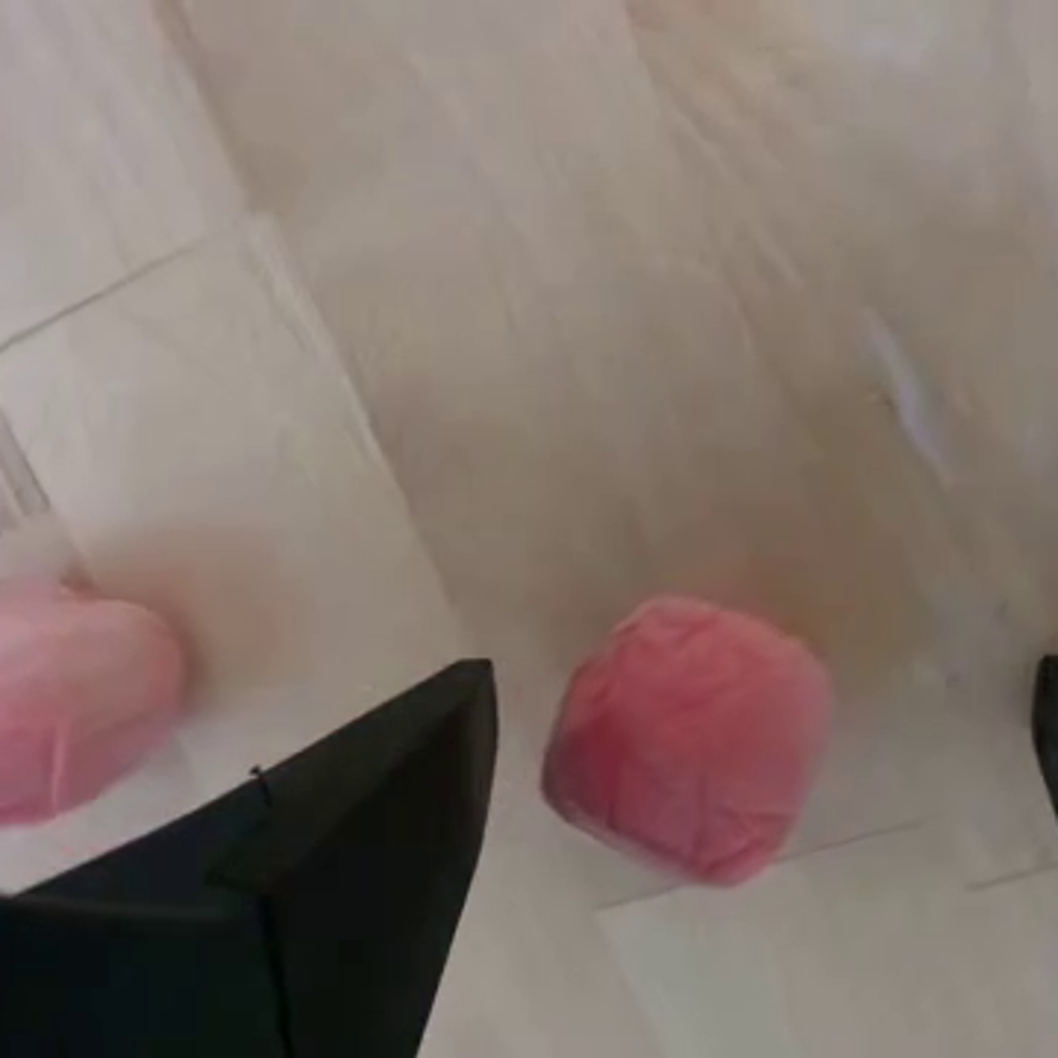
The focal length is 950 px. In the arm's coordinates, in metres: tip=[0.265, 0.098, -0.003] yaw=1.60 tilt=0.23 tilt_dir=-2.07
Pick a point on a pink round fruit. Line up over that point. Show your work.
Pink round fruit: pixel (689, 736)
Going straight down, the gripper lands at: (761, 697)
Offset right in the picture ≈ -0.006 m
Offset up in the picture ≈ 0.000 m
Picture right, in the arm's axes = (cos(yaw), sin(yaw)) = (cos(1.60), sin(1.60)) = (-0.029, 1.000)
Picture up, in the arm's axes = (-sin(yaw), cos(yaw)) = (-1.000, -0.029)
Move = offset right * picture right + offset up * picture up = -0.006 * (-0.029, 1.000) + 0.000 * (-1.000, -0.029) = (0.000, -0.006) m
Goal = tip + move = (0.265, 0.098) + (0.000, -0.006) = (0.265, 0.092) m
Distance to move = sqrt(0.000^2 + (-0.006)^2) = 0.006 m
Lined up already (within 0.02 m)? 0.006 < 0.02, so yes
